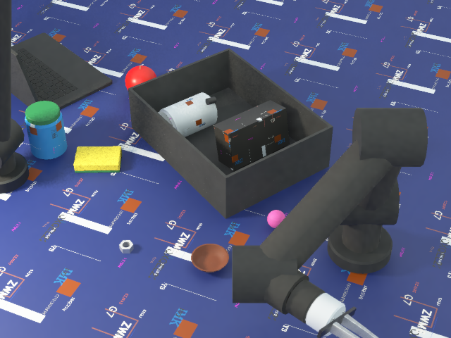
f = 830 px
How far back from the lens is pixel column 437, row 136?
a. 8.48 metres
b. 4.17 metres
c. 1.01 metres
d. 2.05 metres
d.
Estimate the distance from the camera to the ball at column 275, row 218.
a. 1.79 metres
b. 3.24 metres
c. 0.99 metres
a.
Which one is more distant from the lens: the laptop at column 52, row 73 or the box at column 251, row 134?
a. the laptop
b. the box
a.
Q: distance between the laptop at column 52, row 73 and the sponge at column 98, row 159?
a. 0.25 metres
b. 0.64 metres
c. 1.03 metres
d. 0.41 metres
d.
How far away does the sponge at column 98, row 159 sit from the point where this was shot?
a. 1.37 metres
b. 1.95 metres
b.
